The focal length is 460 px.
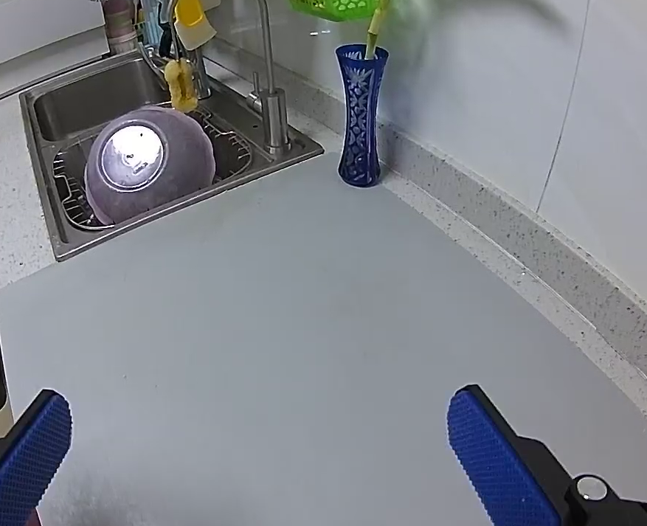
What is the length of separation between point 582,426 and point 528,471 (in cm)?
35.2

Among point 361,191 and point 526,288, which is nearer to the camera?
point 526,288

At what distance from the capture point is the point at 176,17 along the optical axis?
541 millimetres

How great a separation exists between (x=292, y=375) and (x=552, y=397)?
0.804 feet

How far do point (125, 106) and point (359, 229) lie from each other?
885mm

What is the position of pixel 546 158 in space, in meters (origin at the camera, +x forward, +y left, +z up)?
(0.416, -0.231, 0.104)

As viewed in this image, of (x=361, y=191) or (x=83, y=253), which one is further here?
(x=361, y=191)

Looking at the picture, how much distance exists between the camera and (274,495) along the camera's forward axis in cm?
31.2

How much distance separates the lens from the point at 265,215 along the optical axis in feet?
1.797

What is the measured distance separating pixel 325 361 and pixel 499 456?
0.320m

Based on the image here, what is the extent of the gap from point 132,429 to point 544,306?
1.392ft

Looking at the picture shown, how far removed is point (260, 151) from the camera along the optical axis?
2.178 feet

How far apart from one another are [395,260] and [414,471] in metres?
0.235

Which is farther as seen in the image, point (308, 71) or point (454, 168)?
point (308, 71)

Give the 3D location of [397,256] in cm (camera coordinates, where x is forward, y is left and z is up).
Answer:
(49.9, -8.2, 0.7)

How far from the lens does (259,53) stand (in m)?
0.794

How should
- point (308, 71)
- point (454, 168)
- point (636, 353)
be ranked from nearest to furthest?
1. point (636, 353)
2. point (454, 168)
3. point (308, 71)

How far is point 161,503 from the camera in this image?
299 mm

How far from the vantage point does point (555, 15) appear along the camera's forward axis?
329 millimetres

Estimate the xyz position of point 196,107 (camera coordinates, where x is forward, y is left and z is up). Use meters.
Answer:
(0.791, 0.231, 0.294)

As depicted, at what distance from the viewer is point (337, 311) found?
1.455 ft

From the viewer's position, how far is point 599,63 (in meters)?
0.315

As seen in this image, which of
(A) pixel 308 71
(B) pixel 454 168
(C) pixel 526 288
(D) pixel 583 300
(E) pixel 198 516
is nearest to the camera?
(E) pixel 198 516
